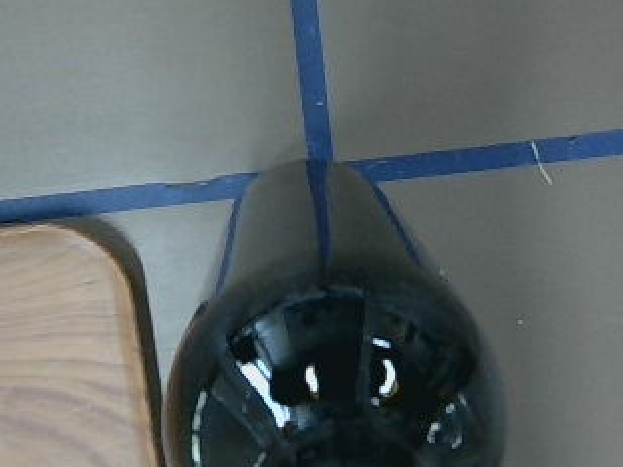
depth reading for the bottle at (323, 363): 17.6 cm
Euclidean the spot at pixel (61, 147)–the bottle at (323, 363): 22.8 cm
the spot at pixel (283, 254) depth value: 20.6 cm
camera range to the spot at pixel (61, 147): 37.1 cm
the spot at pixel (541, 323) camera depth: 38.9 cm
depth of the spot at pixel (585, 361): 39.3 cm
